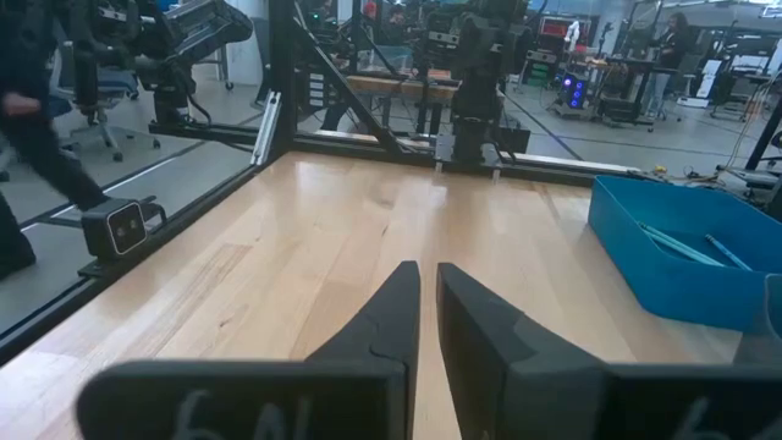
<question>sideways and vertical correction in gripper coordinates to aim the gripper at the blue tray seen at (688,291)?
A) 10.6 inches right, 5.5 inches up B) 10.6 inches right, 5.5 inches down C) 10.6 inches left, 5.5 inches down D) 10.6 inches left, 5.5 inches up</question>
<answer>B</answer>
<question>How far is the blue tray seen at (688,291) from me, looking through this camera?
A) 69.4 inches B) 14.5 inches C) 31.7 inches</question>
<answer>B</answer>
